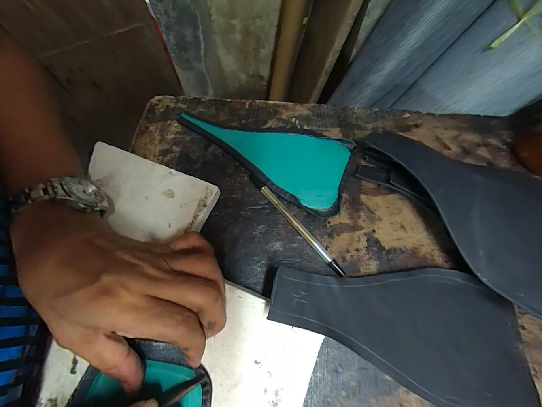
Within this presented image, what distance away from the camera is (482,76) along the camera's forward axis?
0.892 feet

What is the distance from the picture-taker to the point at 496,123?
0.293 m

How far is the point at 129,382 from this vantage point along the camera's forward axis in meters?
0.155

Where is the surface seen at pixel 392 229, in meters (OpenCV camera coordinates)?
(0.124, 0.026, 0.239)

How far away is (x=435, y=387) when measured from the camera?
0.601ft

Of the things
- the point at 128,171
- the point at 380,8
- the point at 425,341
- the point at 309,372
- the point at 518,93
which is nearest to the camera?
the point at 309,372

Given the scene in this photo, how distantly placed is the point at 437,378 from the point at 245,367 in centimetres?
15.3

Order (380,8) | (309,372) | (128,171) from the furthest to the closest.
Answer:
(380,8) > (128,171) > (309,372)

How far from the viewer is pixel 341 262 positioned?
225 mm

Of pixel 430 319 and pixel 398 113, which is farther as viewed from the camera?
pixel 398 113

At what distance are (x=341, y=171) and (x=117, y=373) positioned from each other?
0.254 meters

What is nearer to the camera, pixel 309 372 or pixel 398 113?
pixel 309 372

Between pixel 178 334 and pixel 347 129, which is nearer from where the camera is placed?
pixel 178 334

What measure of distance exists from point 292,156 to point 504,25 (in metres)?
0.266

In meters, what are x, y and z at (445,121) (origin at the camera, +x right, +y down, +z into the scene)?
(0.219, -0.103, 0.293)

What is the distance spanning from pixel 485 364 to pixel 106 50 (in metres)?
1.095

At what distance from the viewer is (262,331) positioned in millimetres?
182

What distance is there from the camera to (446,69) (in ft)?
1.017

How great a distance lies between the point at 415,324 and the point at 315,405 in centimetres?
10.7

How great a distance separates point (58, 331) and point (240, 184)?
0.588 ft

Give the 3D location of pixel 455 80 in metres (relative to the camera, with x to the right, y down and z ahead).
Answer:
(0.235, -0.157, 0.297)

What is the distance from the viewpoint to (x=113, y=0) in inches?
24.30

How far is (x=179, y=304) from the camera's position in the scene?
150mm
